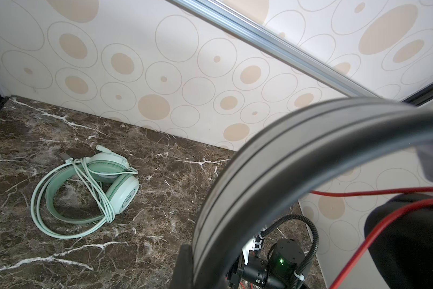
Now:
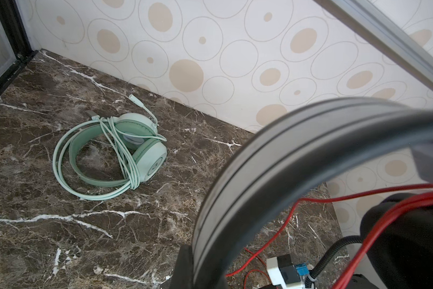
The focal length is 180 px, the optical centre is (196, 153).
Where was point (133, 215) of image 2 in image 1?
[112, 245]
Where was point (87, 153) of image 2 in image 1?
[63, 193]
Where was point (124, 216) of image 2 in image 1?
[103, 247]
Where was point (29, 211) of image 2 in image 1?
[11, 258]
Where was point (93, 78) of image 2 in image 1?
[65, 118]
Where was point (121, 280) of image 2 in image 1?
out of view
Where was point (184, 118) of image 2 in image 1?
[156, 144]
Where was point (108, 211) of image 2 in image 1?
[87, 245]
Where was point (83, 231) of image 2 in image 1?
[65, 268]
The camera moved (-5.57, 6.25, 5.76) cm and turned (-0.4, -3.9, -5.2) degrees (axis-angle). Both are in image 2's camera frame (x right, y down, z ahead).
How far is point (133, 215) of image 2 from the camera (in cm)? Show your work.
In image 1: (112, 245)
Lens distortion: small, but non-square pixels can throw off triangulation
Depth ≈ 40.8 cm
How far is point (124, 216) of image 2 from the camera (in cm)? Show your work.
In image 1: (103, 247)
Lens distortion: small, but non-square pixels can throw off triangulation
Depth ≈ 40.0 cm
